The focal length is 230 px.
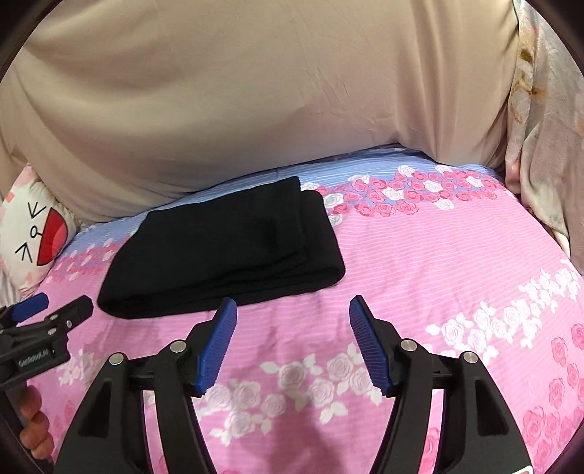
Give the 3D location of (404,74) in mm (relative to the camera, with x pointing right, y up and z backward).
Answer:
(184, 283, -259)

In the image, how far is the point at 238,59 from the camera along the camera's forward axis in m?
0.231

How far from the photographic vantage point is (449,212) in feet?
0.910

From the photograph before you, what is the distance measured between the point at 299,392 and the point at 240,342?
0.073 metres

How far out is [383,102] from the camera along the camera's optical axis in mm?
304

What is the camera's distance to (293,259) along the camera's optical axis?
222 mm

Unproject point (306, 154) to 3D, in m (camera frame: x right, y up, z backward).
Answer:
(0.024, 0.169, -0.397)

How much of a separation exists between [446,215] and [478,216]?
0.200 feet

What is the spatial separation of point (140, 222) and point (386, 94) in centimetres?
57.2

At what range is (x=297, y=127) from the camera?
334 mm

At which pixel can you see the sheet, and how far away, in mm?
(438, 274), 205 mm

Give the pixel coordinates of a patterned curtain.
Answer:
[540,128]

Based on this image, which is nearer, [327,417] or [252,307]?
[327,417]

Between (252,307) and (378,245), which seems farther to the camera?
(378,245)

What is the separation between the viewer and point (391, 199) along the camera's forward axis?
321 millimetres

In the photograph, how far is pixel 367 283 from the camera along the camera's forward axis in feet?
0.718

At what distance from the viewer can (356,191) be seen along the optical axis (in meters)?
0.348

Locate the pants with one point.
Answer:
[226, 252]

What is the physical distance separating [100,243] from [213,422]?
0.542 m
